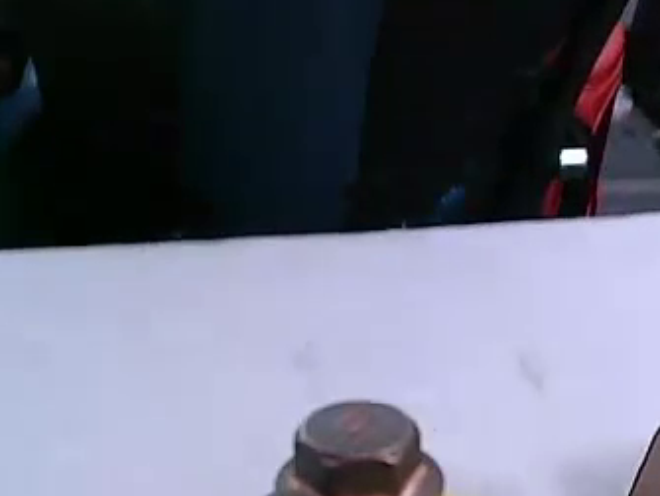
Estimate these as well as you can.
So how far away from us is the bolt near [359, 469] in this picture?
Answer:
10.7 cm.
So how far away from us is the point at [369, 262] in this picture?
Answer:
50.8 cm.
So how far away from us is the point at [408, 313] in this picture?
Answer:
47.6 cm.
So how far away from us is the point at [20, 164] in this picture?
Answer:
75.6 cm.
